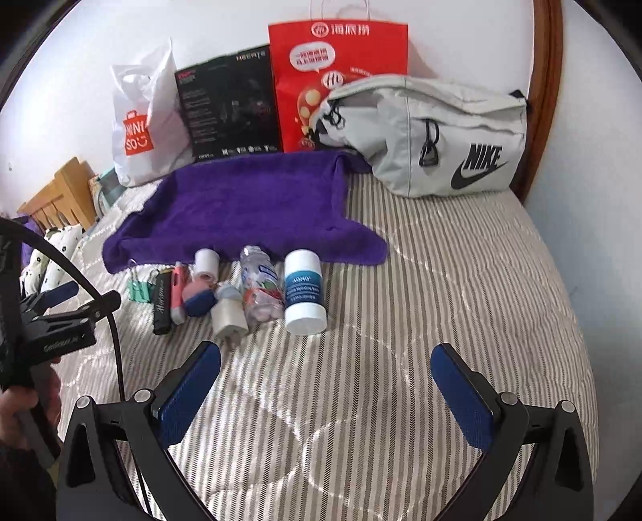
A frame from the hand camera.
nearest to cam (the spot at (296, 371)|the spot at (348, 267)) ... spot at (296, 371)
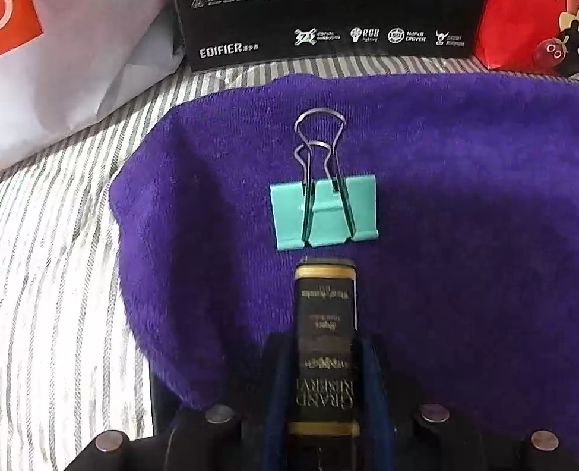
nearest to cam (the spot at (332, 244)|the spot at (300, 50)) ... spot at (332, 244)
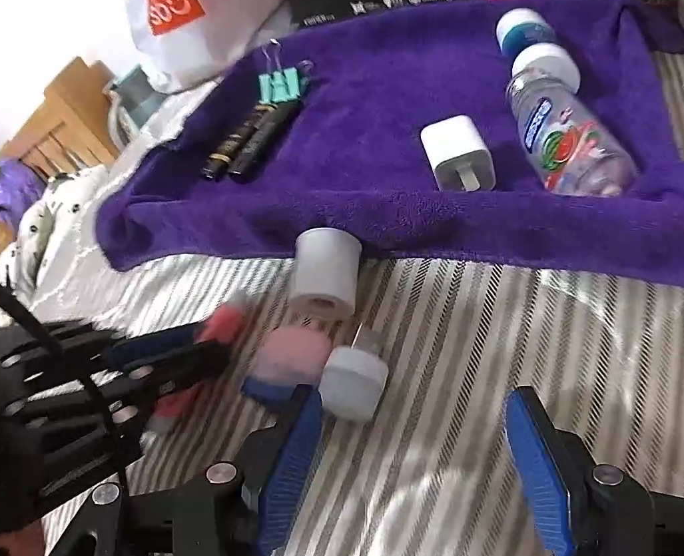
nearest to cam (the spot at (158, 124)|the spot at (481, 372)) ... spot at (481, 372)
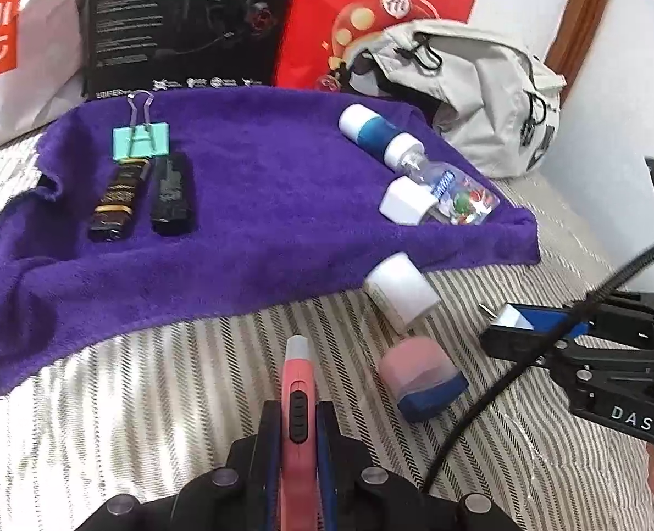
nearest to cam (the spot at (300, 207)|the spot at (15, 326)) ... spot at (15, 326)
